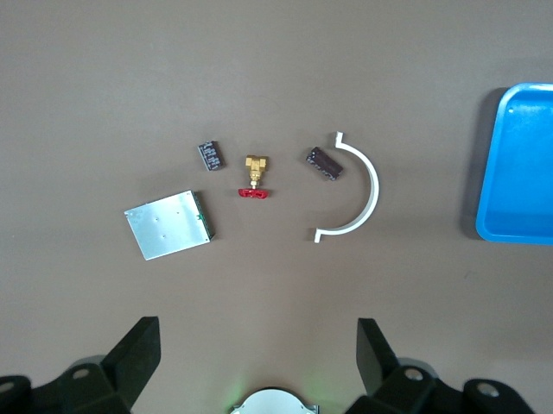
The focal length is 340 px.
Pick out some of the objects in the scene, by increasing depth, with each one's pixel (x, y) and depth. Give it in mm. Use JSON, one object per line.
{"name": "black integrated circuit chip", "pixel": [317, 157], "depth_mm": 569}
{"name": "black integrated circuit chip", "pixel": [210, 153], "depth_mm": 573}
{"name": "brass valve with red handle", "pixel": [257, 166], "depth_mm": 576}
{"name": "white curved handle", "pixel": [371, 202], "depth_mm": 585}
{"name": "blue plastic tray", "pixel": [516, 205], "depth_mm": 594}
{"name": "silver metal box", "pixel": [174, 223], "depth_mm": 595}

